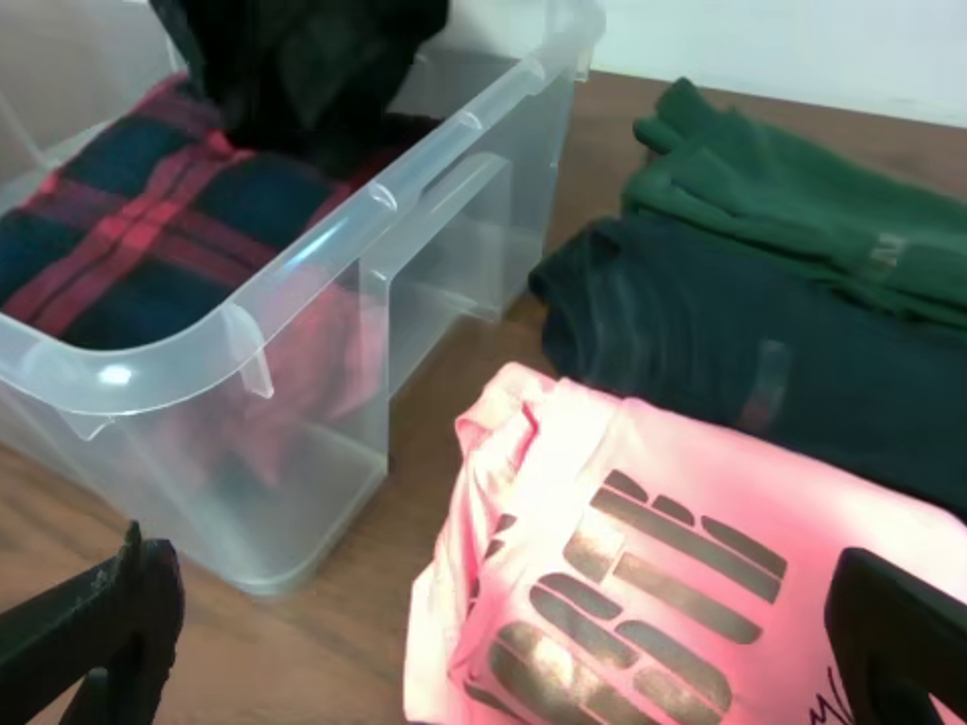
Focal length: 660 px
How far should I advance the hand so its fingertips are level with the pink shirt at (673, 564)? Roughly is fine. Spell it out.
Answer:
nine centimetres
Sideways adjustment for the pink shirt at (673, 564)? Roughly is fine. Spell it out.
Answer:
right: five centimetres
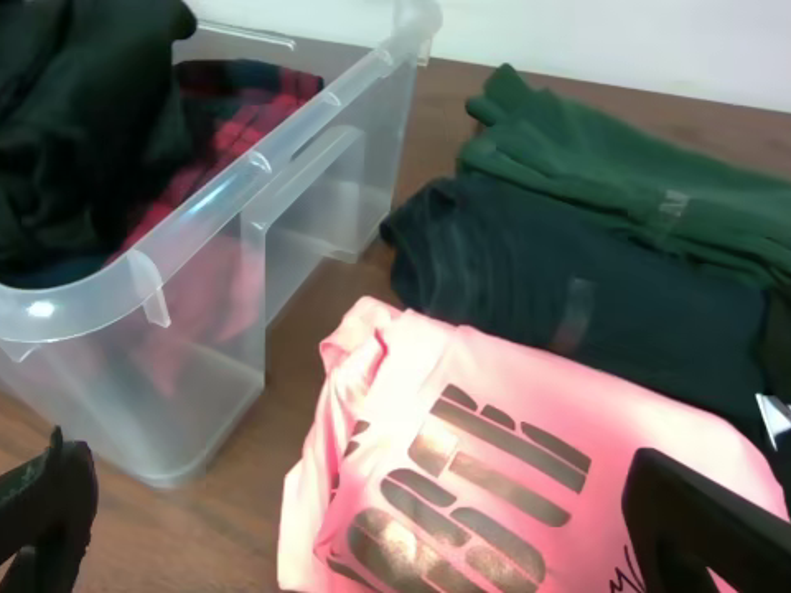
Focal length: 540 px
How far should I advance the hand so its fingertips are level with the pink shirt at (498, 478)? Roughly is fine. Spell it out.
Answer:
eight centimetres
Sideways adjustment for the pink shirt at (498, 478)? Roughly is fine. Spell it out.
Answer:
right: five centimetres
